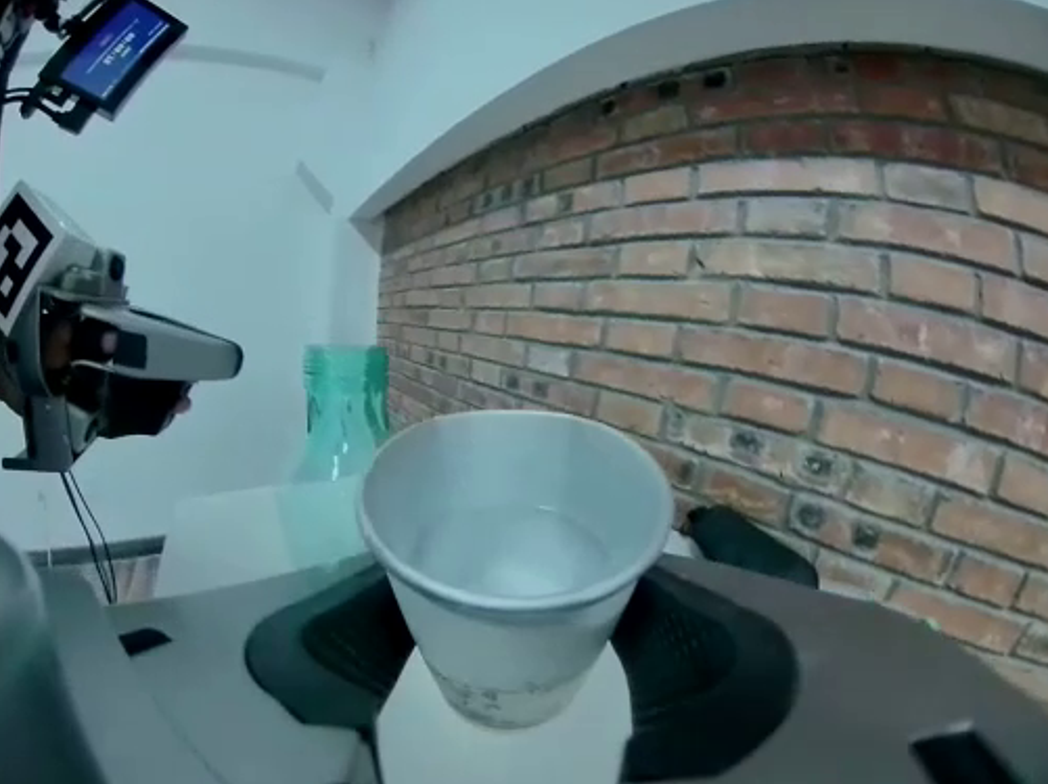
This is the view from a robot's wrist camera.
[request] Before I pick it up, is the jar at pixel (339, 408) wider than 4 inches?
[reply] No
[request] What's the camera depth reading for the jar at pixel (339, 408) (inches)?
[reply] Approximately 8.1 inches
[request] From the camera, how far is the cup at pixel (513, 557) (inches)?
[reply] Approximately 4.0 inches
